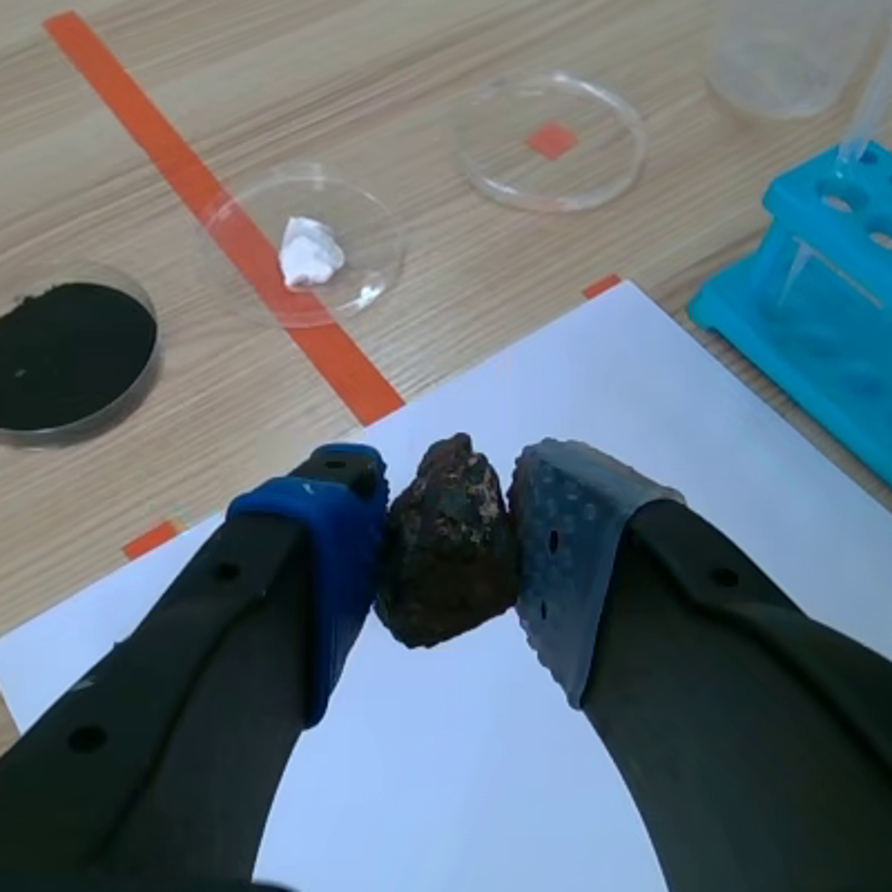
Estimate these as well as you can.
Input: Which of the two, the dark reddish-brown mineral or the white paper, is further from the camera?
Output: the white paper
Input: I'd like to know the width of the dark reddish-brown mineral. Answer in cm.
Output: 2.1 centimetres
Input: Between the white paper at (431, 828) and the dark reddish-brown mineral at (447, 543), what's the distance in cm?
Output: 16.7 centimetres
